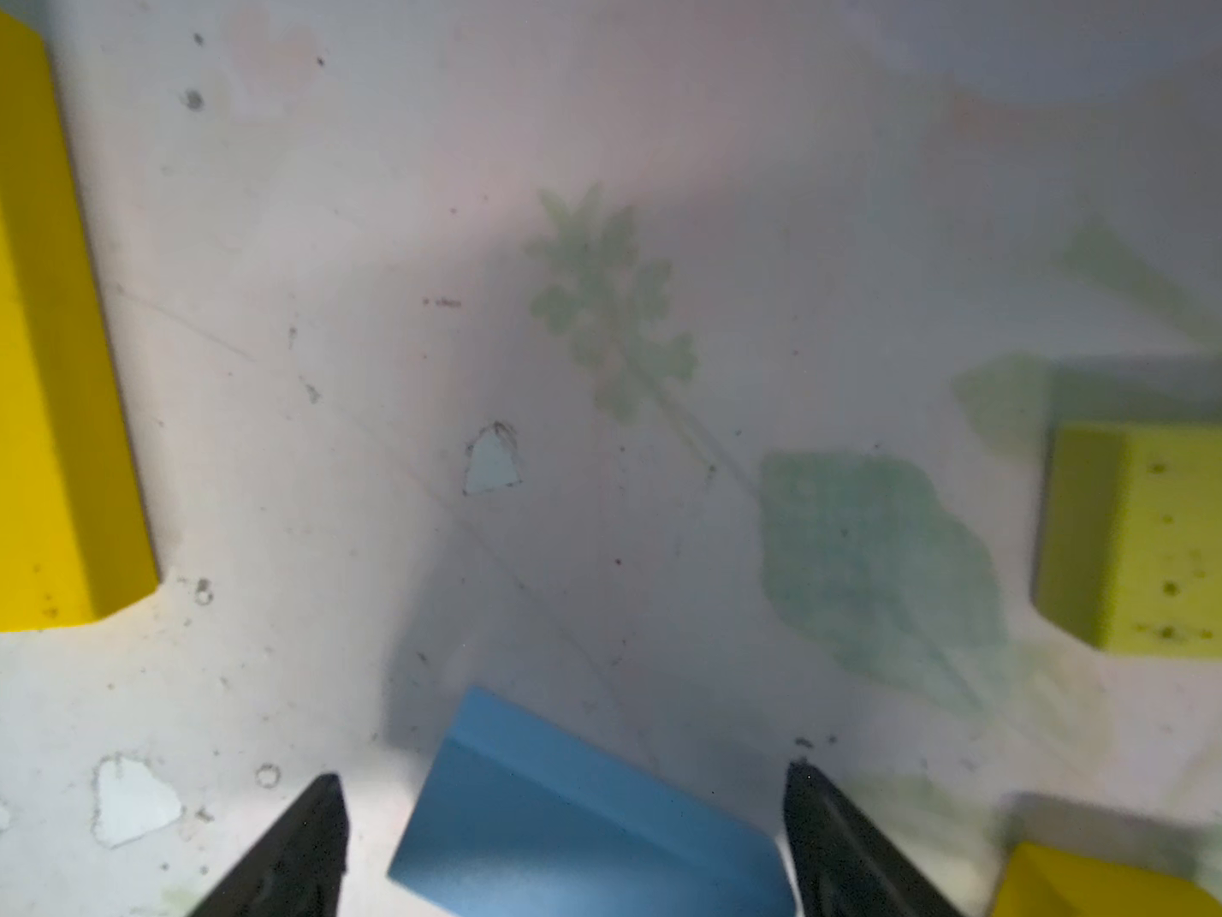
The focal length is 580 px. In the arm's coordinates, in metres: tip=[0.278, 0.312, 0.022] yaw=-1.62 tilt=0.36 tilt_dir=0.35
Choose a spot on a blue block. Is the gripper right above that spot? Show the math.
Blue block: pixel (575, 841)
Where the gripper would land: (549, 788)
Offset right in the image ~ 0.005 m
Offset up in the image ~ -0.005 m
Image right, in the arm's axes = (cos(yaw), sin(yaw)) = (cos(-1.62), sin(-1.62)) = (-0.049, -0.999)
Image up, in the arm's axes = (-sin(yaw), cos(yaw)) = (0.999, -0.049)
Move = offset right * image right + offset up * image up = 0.005 * (-0.049, -0.999) + (-0.005) * (0.999, -0.049) = (-0.005, -0.005) m
Target = tip + move = (0.278, 0.312) + (-0.005, -0.005) = (0.273, 0.307) m
Distance to move = sqrt((-0.005)**2 + (-0.005)**2) = 0.007 m
Lined up (within 0.02 m)? 0.007 < 0.02, so yes
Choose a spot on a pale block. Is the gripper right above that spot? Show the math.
Pale block: pixel (1217, 545)
Where the gripper would land: (549, 788)
Offset right in the image ~ 0.089 m
Offset up in the image ~ 0.043 m
Image right, in the arm's axes = (cos(yaw), sin(yaw)) = (cos(-1.62), sin(-1.62)) = (-0.049, -0.999)
Image up, in the arm's axes = (-sin(yaw), cos(yaw)) = (0.999, -0.049)
Move = offset right * image right + offset up * image up = 0.089 * (-0.049, -0.999) + 0.043 * (0.999, -0.049) = (0.039, -0.091) m
Target = tip + move = (0.278, 0.312) + (0.039, -0.091) = (0.317, 0.221) m
Distance to move = sqrt(0.039**2 + (-0.091)**2) = 0.099 m
Lined up (within 0.02 m)? 0.099 >= 0.02, so no
